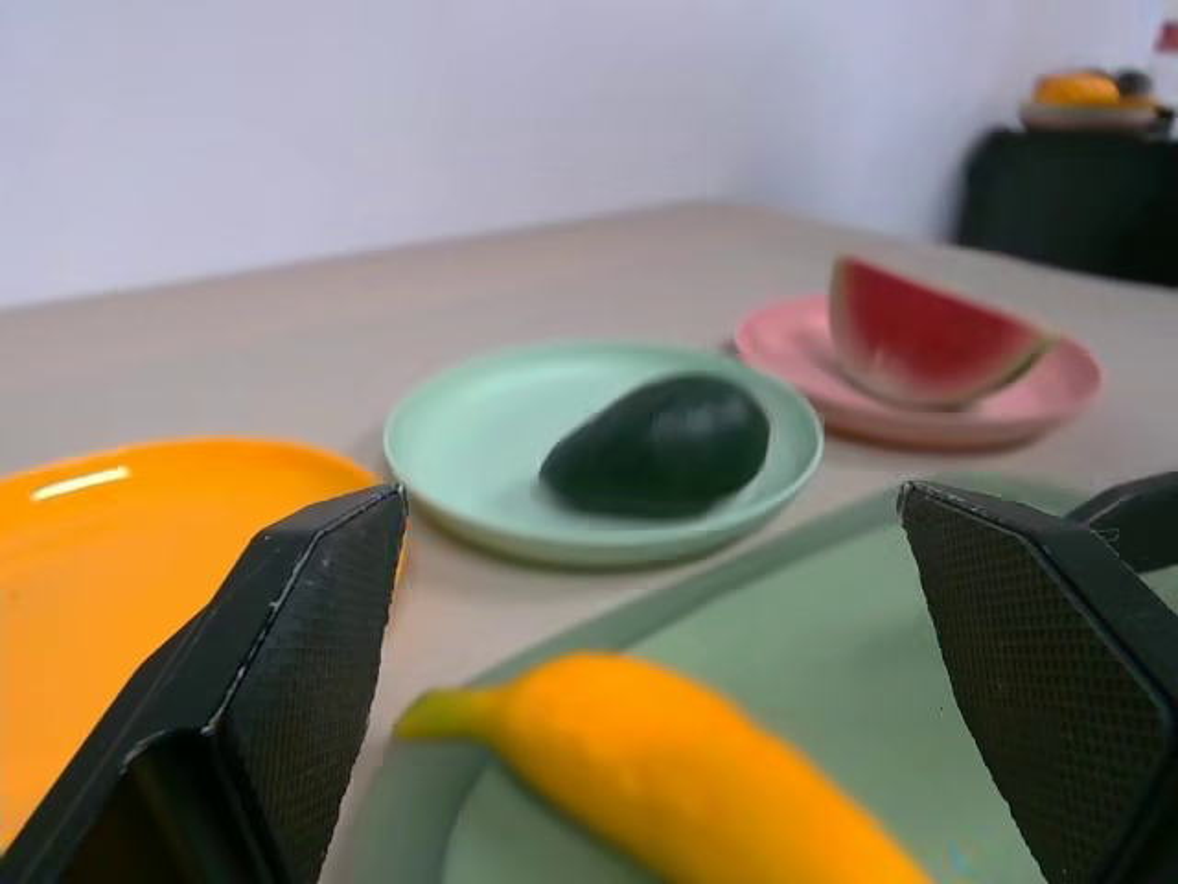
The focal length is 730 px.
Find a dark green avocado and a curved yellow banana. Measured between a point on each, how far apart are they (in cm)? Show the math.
Dark green avocado: pixel (681, 442), depth: about 27.9 cm
Curved yellow banana: pixel (632, 746), depth: about 15.5 cm
Gap across the image: about 7.1 cm
Depth gap = 27.9 - 15.5 = 12.4 cm
Total distance = sqrt(gap across the image^2 + depth gap^2) = sqrt(7.1^2 + 12.4^2) = 14.3 cm
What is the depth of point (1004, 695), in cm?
7.7
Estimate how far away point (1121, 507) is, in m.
0.198
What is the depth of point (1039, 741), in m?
0.071
